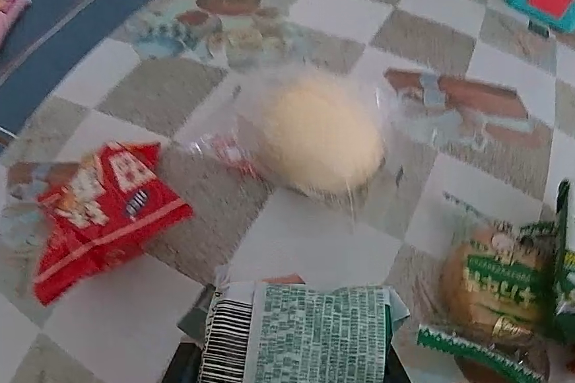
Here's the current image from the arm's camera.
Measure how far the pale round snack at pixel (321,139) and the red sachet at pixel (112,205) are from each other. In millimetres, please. 91 mm
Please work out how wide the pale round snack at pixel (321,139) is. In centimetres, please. 5.7 cm
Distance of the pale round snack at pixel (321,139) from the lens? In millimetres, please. 166 mm
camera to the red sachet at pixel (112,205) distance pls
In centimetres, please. 15.5 cm
